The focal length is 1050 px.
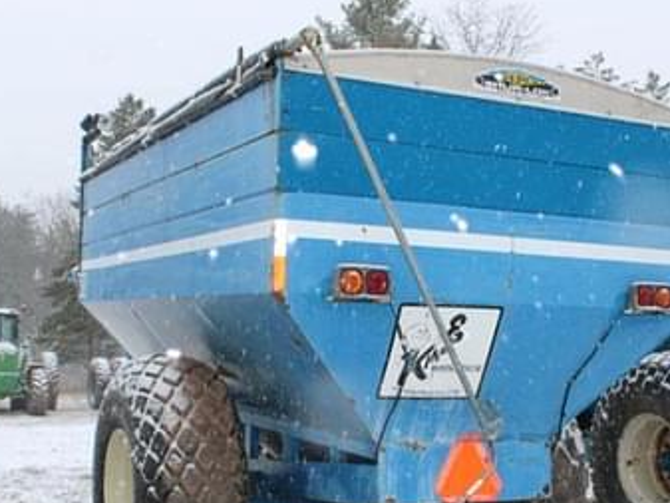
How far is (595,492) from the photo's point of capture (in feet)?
21.6

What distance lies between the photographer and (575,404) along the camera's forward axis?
15.3ft

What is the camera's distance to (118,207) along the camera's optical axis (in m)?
5.91

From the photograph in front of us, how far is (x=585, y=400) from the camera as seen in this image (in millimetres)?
4706

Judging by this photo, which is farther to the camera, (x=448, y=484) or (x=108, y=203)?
(x=108, y=203)

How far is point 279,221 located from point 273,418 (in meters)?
1.31

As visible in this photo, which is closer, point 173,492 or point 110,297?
point 173,492

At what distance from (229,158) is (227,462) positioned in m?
1.25

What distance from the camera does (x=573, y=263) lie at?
14.4ft

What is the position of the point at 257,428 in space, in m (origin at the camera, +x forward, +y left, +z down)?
(5.09, 0.38, 0.86)

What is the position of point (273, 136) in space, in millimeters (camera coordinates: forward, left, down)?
(3928, 228, -425)

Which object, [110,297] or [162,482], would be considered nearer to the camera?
[162,482]

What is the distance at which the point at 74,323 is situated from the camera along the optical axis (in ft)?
109

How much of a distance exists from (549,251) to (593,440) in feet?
9.13

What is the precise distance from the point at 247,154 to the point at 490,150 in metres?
0.98

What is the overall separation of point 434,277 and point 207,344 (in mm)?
1324

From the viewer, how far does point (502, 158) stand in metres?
4.29

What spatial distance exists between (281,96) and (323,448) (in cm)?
165

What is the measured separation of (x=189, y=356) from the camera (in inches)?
200

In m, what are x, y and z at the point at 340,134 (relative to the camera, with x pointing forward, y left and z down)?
(3.97, -0.02, -0.44)

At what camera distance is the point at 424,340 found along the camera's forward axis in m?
4.14
